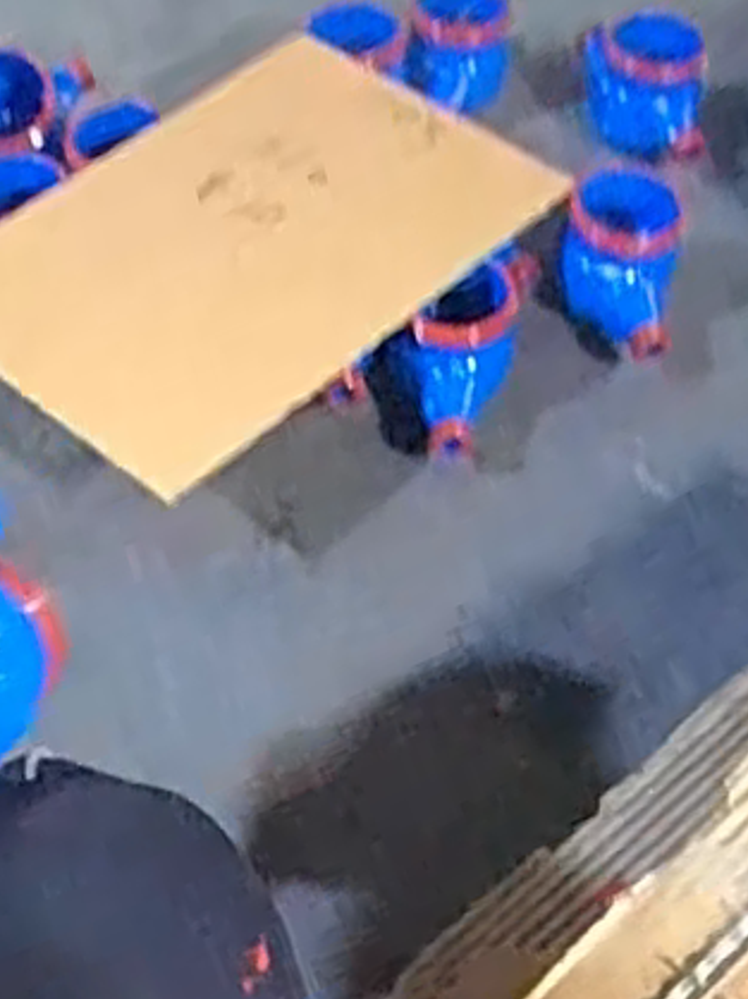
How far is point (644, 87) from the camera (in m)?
1.036
